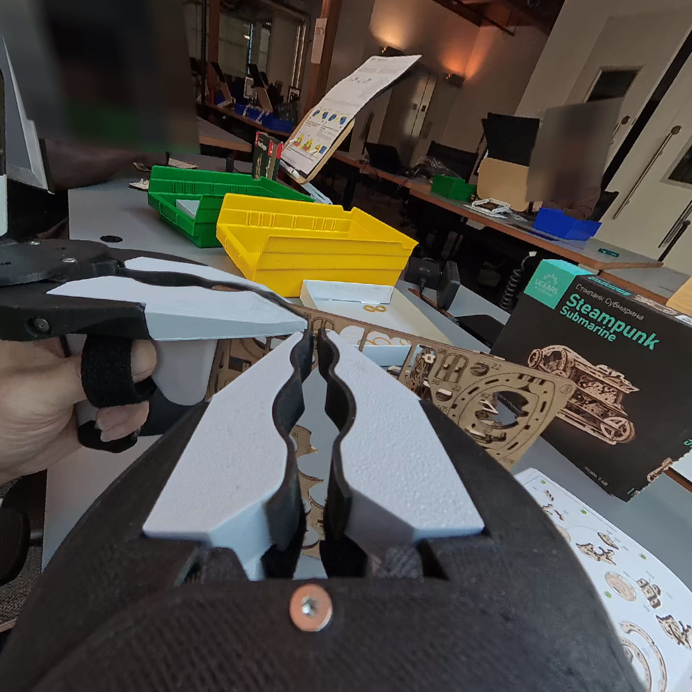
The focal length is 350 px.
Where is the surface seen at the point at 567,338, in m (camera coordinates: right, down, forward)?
(0.230, -0.007, 0.394)

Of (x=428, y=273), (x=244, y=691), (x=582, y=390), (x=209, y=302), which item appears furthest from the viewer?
(x=428, y=273)

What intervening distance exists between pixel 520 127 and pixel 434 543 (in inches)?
88.32

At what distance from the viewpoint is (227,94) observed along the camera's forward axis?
4813 mm

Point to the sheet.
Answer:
(444, 398)

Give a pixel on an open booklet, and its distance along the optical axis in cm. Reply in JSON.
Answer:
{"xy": [625, 600], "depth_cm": 26.2}

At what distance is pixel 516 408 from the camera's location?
0.297 meters

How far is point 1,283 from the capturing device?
128 millimetres

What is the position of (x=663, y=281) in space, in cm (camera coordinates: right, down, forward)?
(136.6, -27.2, 167.4)

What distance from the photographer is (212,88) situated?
16.336 ft

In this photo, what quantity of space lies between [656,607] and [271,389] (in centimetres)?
34.2

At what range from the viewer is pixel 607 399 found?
0.367m

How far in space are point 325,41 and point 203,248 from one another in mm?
5291

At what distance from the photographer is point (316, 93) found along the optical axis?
4927 mm

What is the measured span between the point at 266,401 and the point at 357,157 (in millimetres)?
3379

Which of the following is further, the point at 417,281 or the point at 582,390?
the point at 417,281

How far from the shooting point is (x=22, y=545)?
0.921ft

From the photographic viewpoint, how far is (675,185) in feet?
12.308

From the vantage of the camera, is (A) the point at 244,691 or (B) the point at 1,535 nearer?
(A) the point at 244,691
